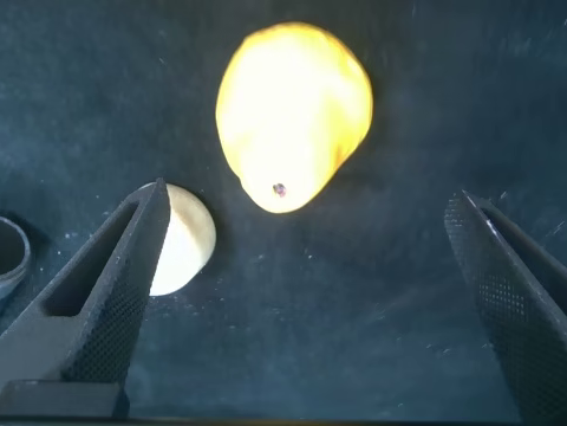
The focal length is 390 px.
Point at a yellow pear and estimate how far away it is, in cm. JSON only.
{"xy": [295, 94], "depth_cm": 13.9}
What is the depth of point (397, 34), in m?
0.180
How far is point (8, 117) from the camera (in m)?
0.199
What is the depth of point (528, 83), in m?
0.189
